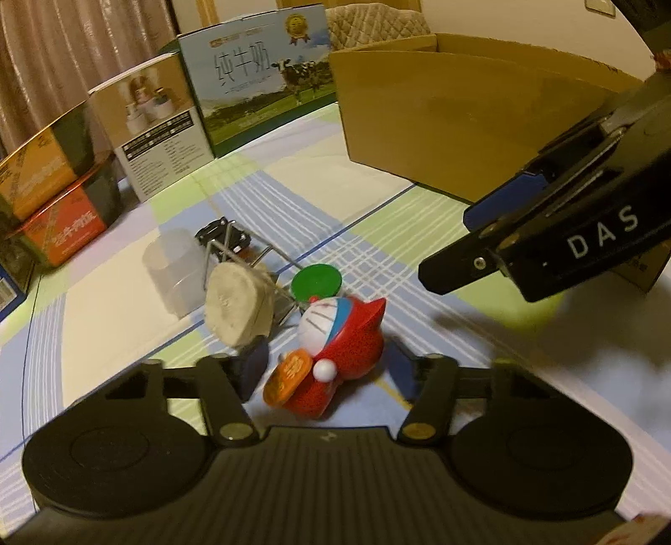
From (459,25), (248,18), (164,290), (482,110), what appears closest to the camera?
(482,110)

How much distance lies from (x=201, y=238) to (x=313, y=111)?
14.47 inches

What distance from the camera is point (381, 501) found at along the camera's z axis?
1.63 inches

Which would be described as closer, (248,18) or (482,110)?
(482,110)

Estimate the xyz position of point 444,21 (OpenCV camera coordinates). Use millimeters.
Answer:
(349, -735, 683)

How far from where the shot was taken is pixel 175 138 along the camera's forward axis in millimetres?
380

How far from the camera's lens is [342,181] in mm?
319

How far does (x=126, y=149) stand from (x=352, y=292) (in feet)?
1.174

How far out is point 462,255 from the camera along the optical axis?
118 millimetres

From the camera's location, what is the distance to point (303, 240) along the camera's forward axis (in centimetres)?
26.2

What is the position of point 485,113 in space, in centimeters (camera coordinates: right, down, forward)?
(11.4, -11.0, 18.8)

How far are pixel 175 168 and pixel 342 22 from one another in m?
0.502

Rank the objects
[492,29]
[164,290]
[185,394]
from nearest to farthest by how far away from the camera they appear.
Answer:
[185,394] → [164,290] → [492,29]

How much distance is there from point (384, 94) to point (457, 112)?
0.073m

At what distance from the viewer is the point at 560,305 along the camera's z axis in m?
0.166

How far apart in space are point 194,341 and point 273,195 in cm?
18.0

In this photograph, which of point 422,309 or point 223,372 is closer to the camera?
point 223,372

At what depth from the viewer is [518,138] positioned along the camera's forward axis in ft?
0.588

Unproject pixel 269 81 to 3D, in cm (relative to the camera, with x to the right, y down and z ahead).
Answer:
(-9.4, -29.0, 42.8)

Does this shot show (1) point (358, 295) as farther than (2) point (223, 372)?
Yes

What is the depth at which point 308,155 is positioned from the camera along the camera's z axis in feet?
1.245

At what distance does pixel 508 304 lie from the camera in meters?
0.177

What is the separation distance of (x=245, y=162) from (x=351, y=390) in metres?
0.341
